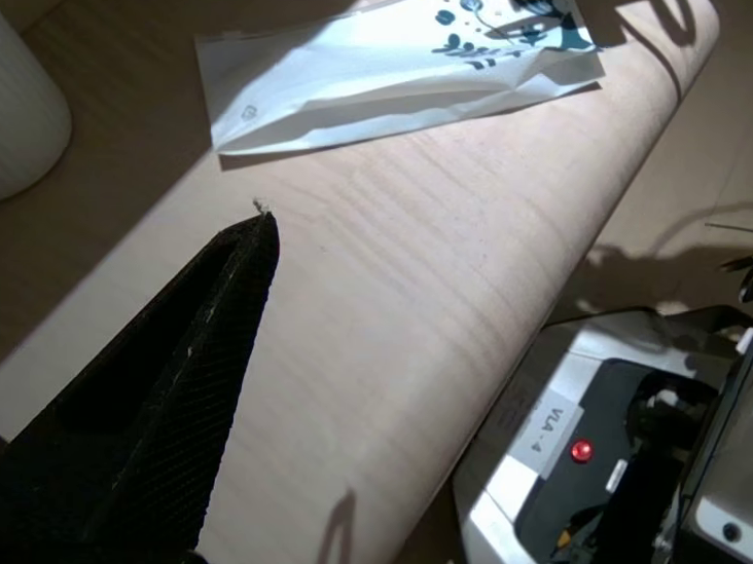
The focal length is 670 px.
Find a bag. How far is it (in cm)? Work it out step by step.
Position in the image: (403, 64)
Endpoints: (207, 101), (584, 22)
Size in the image = sqrt((584 - 207)**2 + (101 - 22)**2) = 385 px
Real size ~ 24.5 cm
Depth = focal length * real size / size in the image = 670 * 24.5 / 385 = 42.6 cm
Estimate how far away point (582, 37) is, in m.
0.440
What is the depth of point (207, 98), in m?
0.401
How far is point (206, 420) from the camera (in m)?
0.092
